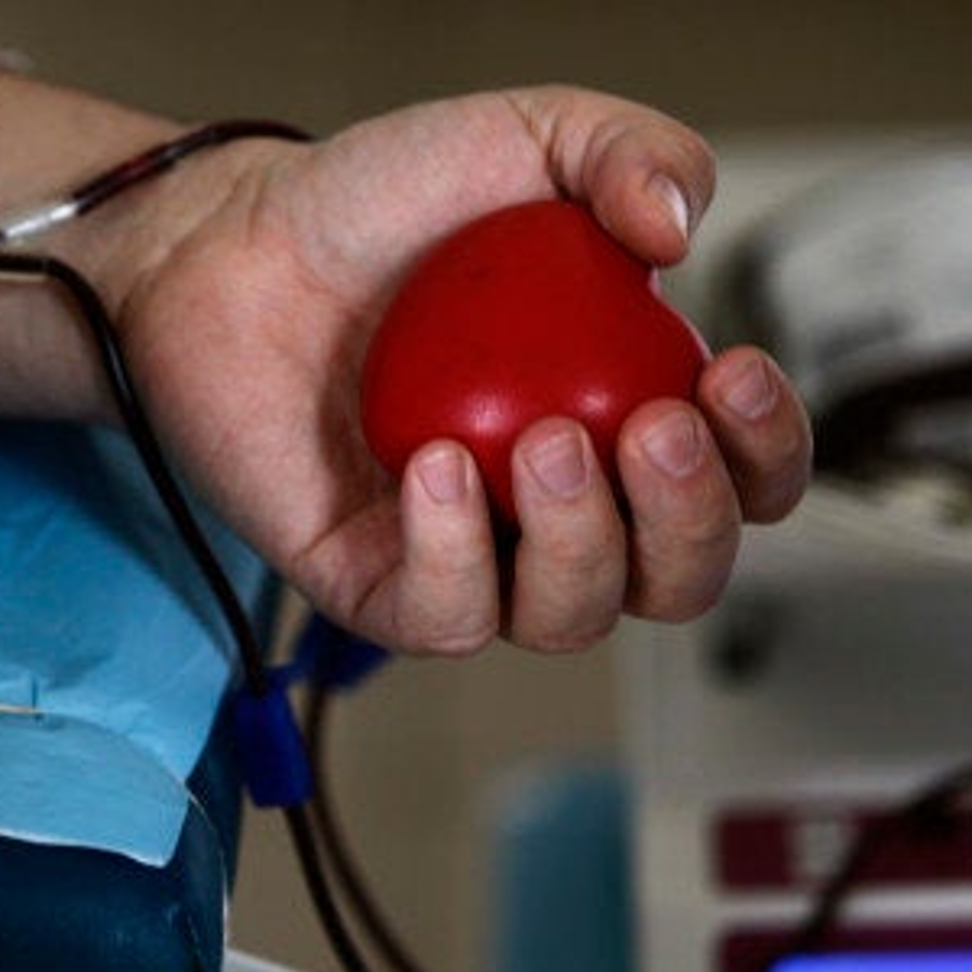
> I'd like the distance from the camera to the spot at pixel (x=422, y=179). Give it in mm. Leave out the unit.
857
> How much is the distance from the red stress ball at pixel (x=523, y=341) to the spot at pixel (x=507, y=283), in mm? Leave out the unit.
16
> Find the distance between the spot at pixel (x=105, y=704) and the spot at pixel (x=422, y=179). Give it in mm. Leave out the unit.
138
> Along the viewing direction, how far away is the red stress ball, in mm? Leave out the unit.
786
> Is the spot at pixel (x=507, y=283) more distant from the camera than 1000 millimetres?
no
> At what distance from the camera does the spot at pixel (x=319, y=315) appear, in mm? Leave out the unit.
869
